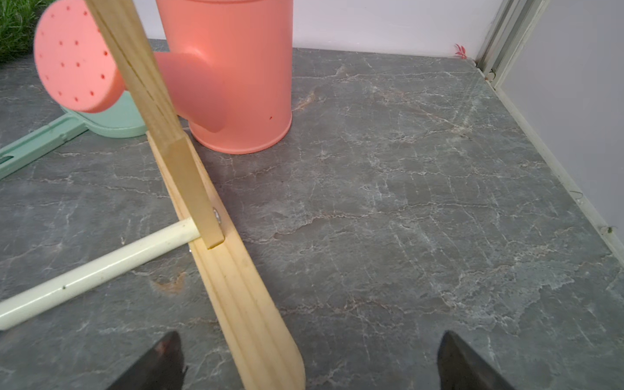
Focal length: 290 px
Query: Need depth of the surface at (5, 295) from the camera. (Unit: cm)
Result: 16.7
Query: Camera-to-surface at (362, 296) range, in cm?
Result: 18.1
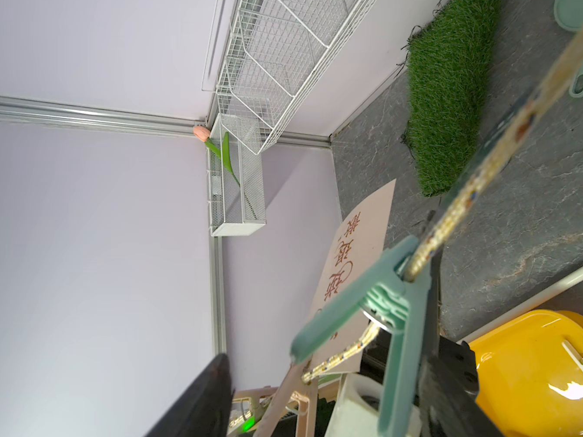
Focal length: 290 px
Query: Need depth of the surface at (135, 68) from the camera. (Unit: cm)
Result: 63.1
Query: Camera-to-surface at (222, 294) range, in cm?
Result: 78.7
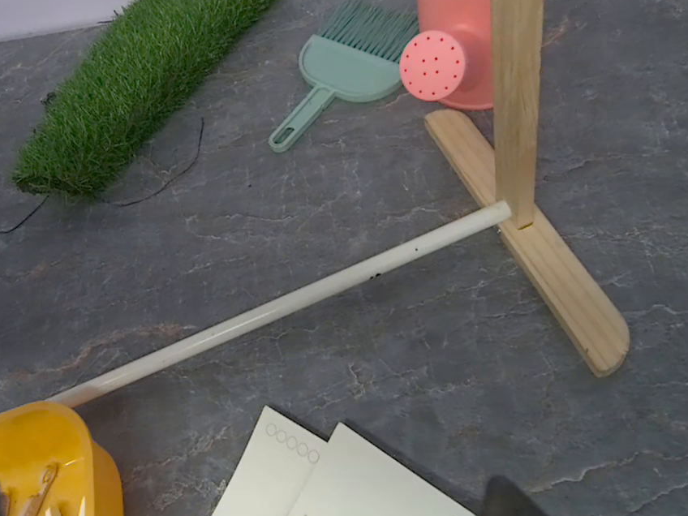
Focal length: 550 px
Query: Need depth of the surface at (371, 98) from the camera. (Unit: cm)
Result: 51.1
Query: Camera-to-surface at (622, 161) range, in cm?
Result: 44.2
